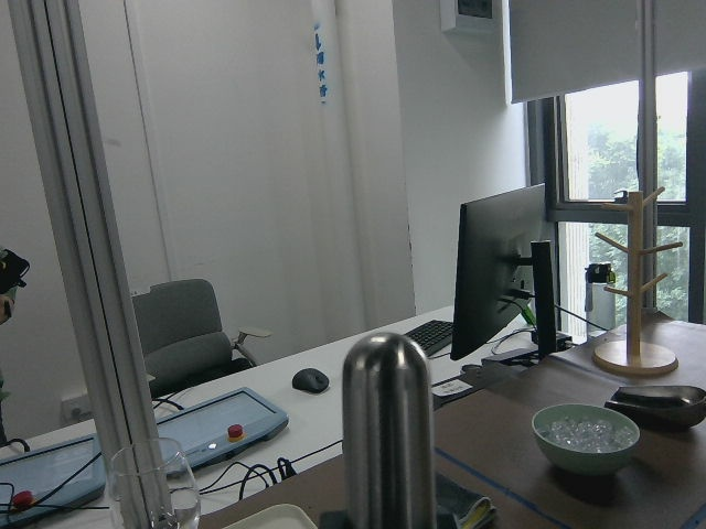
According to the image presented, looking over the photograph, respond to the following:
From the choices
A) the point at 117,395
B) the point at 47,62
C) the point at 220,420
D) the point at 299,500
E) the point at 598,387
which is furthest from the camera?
the point at 220,420

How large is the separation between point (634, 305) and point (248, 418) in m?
0.742

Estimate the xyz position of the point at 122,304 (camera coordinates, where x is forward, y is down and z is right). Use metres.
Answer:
(0.570, 0.041, -0.256)

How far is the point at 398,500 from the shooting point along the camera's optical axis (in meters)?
0.107

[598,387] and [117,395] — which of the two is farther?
[598,387]

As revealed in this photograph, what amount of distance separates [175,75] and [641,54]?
1889mm

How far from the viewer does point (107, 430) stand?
0.601 metres

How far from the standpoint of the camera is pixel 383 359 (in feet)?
0.370

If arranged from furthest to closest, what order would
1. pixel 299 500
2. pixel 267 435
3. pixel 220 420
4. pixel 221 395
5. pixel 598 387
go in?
pixel 221 395 > pixel 220 420 > pixel 267 435 > pixel 598 387 > pixel 299 500

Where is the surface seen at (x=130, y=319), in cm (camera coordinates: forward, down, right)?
(58.4, 5.9, -25.4)

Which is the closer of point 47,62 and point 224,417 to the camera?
point 47,62

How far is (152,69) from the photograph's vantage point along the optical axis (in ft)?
7.342

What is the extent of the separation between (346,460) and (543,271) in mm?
983

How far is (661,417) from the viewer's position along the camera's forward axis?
2.312ft

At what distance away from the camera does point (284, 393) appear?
112.3 centimetres

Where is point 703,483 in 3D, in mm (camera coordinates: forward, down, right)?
(581, 247, 399)

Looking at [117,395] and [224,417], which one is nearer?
[117,395]

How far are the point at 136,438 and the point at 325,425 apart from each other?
1.398 ft

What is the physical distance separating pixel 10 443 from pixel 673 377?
130.2cm

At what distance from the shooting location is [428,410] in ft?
0.378

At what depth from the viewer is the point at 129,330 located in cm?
58.5

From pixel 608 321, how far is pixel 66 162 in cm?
100.3

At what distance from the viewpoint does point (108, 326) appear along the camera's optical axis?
0.573 metres
